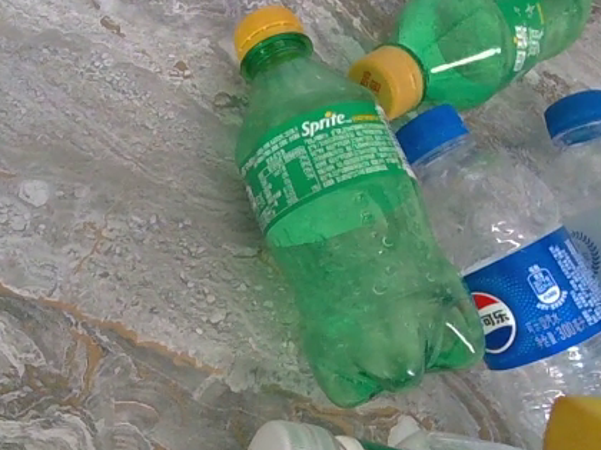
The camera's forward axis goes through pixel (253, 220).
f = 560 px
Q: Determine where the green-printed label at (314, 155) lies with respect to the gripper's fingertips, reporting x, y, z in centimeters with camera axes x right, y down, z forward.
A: (2.0, -5.8, 10.0)
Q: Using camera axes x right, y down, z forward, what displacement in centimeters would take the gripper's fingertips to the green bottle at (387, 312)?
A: (4.1, -0.6, 8.5)
